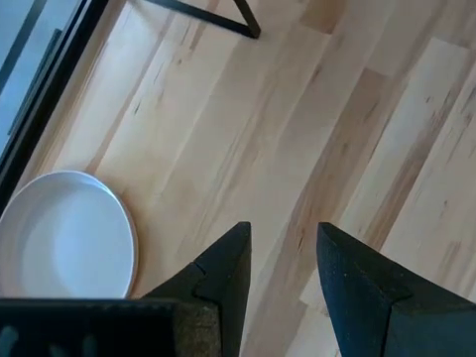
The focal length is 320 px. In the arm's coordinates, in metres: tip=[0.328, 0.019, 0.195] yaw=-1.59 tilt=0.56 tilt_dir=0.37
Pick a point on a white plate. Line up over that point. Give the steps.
White plate: pixel (63, 239)
Going straight down, the gripper lands at: (321, 236)
Error right in the image ≈ -0.292 m
Error up in the image ≈ -0.004 m
Image right, in the arm's axes = (cos(yaw), sin(yaw)) = (cos(-1.59), sin(-1.59)) = (-0.019, -1.000)
Image up, in the arm's axes = (-sin(yaw), cos(yaw)) = (1.000, -0.019)
Move = error right × image right + error up × image up = -0.292 × (-0.019, -1.000) + (-0.004) × (1.000, -0.019) = (0.002, 0.292) m
New position = tip + move = (0.328, 0.019) + (0.002, 0.292) = (0.330, 0.311) m
Length of the move = √(0.002² + 0.292²) = 0.292 m
Already lined up (within 0.02 m)? 0.292 ≥ 0.02, so no
